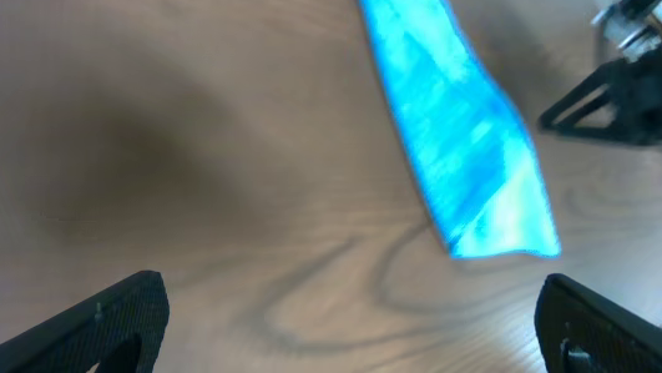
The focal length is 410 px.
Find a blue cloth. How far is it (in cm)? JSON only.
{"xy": [466, 141], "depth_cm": 37.3}
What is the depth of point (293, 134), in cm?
31.6
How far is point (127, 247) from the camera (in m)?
0.224
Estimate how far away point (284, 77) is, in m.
0.330
